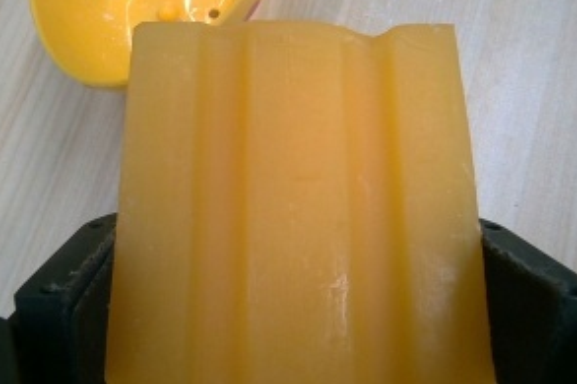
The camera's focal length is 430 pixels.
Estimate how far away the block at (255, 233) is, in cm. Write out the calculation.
Actual span ≈ 6.6 cm
Edge pixels: (117, 233), (479, 233)
Apparent span = 479 - 117 = 362 px
Depth = focal length · actual span / apparent span = 430 · 6.6 / 362 = 7.8 cm
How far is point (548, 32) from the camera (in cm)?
18.3
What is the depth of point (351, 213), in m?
0.08
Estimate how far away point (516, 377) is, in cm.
7.4
